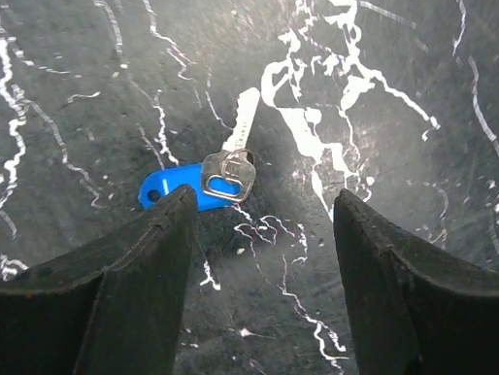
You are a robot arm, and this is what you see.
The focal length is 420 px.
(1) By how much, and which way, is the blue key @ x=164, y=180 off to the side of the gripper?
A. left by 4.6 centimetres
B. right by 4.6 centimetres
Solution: A
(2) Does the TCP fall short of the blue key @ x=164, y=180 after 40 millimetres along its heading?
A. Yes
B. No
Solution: B
